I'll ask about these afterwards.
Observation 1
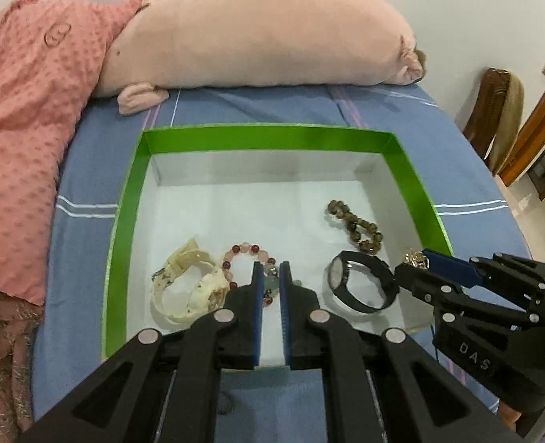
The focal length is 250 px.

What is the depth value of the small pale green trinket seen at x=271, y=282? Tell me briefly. 218 millimeters.
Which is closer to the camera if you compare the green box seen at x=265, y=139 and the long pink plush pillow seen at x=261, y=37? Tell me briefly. The green box is the nearer one.
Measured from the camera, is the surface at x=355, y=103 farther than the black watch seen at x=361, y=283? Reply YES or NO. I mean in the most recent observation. YES
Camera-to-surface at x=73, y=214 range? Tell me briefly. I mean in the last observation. I'd say 223 millimeters.
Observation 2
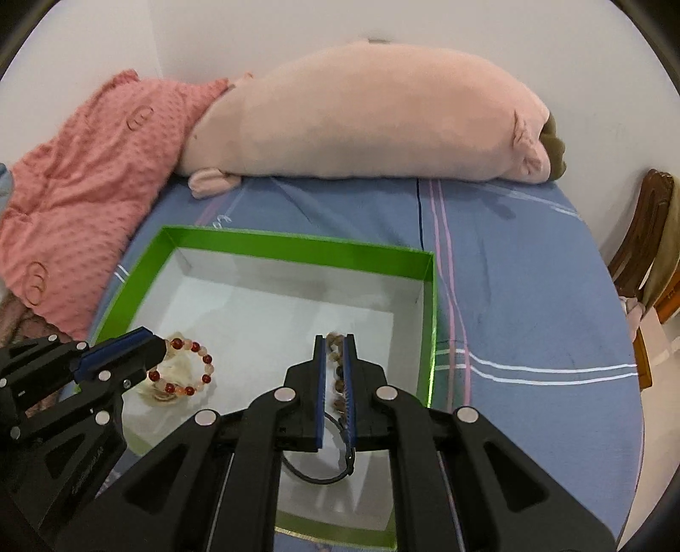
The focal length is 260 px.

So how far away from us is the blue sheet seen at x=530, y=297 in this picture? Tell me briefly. Its depth is about 236 millimeters.
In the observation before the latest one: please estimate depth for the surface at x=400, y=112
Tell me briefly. It's about 409 millimeters away.
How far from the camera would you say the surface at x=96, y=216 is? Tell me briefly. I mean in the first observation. About 229 millimeters from the camera.
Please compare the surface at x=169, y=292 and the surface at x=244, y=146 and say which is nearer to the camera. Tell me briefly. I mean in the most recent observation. The nearer one is the surface at x=169, y=292.
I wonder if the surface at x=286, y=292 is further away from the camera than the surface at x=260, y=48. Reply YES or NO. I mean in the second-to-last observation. NO
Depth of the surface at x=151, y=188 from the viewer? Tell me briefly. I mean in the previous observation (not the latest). Maybe 234 millimeters.
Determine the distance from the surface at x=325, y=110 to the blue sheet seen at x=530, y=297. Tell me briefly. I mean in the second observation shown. Around 341 millimeters.
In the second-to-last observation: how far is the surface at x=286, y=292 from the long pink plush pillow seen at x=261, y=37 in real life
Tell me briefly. The distance is about 357 millimeters.
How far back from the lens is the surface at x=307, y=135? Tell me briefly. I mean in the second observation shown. 312 millimeters or so.
